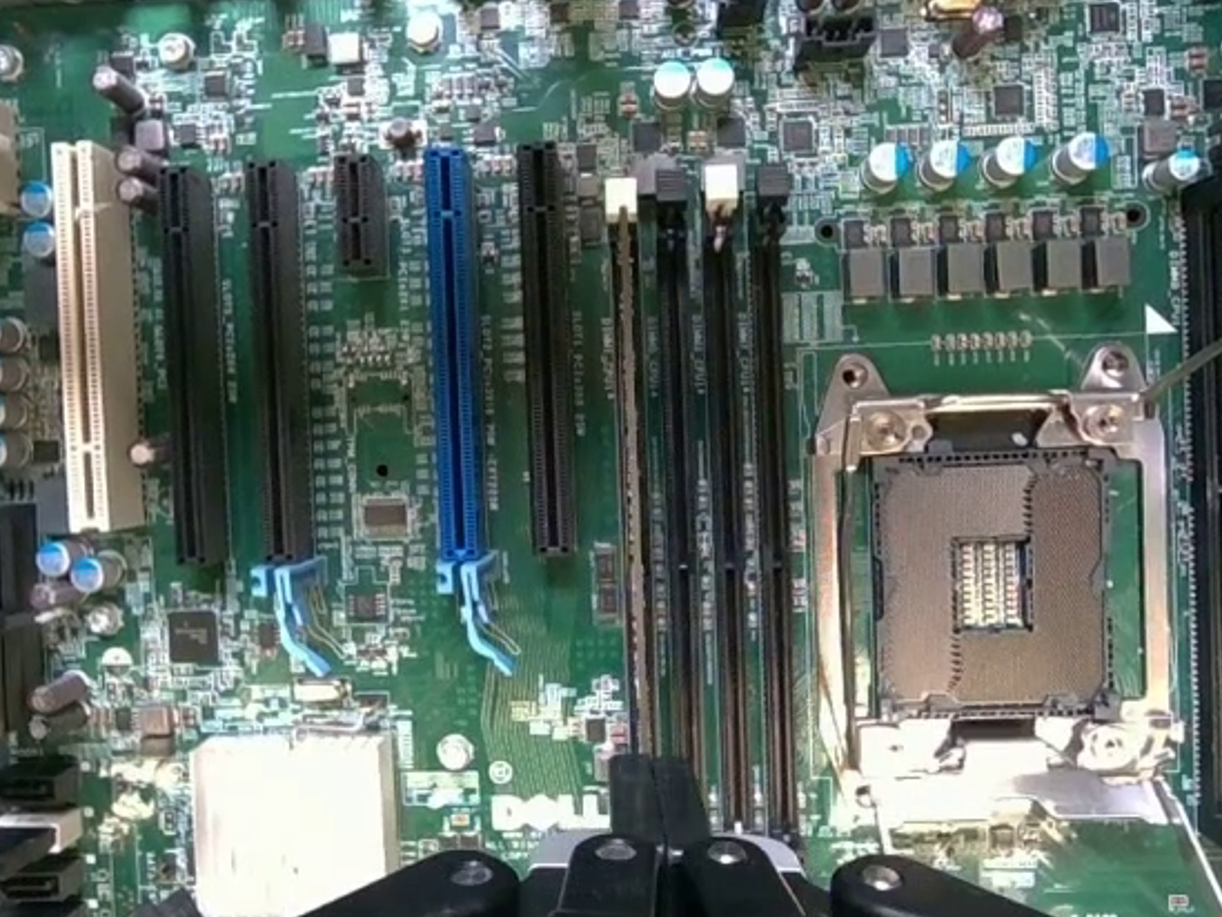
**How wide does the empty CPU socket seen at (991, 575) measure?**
4.9 centimetres

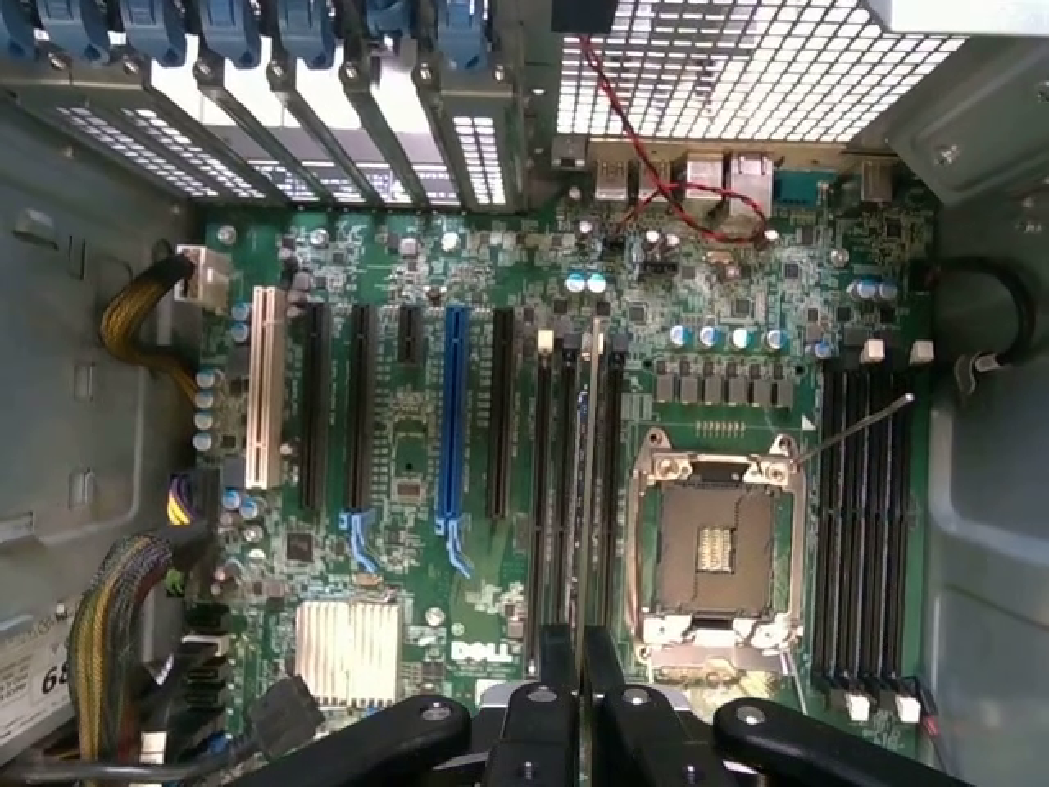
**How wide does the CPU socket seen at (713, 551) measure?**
7.7 centimetres

